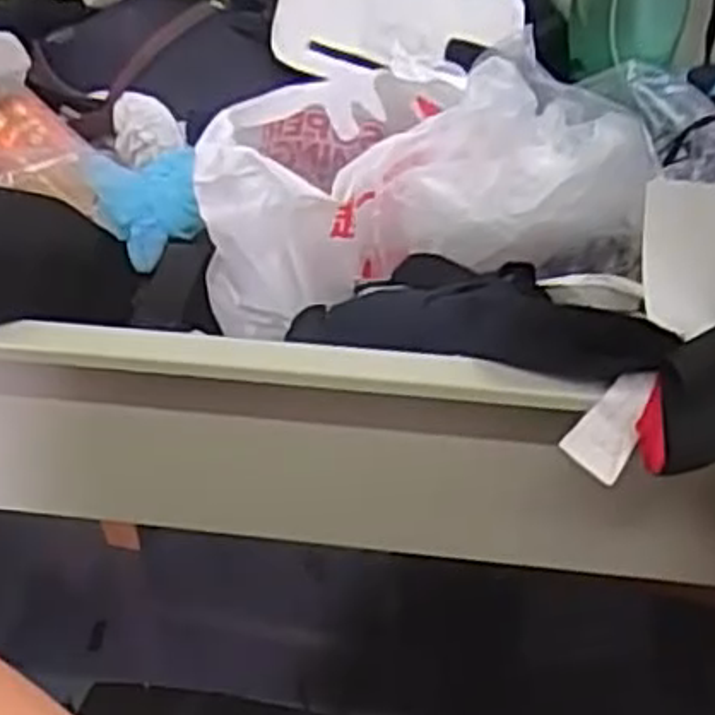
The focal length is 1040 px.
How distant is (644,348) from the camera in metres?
0.50

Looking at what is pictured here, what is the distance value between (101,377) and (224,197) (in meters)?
0.14

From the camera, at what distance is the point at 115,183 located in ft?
2.37

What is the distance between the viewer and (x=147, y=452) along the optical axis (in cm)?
60.4

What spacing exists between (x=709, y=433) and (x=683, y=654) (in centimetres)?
88.2

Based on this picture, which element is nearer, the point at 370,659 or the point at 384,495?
the point at 384,495

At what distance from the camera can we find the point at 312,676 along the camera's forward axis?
4.683 feet

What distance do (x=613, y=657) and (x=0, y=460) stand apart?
940mm

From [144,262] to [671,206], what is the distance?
13.56 inches

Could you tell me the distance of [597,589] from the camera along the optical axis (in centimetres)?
129.5

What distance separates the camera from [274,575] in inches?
53.85

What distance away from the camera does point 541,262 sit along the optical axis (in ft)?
2.22

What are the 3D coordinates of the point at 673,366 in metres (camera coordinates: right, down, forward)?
(0.149, 0.006, 0.495)

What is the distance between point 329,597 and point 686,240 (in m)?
0.96

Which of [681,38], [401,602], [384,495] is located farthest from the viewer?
[401,602]

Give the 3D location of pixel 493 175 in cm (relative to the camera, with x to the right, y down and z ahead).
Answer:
(8.0, -10.5, 62.8)

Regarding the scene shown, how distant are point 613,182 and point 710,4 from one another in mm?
396

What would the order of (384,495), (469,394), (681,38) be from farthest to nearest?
1. (681,38)
2. (384,495)
3. (469,394)

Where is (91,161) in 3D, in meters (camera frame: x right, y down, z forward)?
(-0.181, -0.131, 0.725)

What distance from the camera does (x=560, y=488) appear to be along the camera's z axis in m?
0.57

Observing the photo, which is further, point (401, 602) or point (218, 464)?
point (401, 602)

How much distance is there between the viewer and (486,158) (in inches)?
24.94
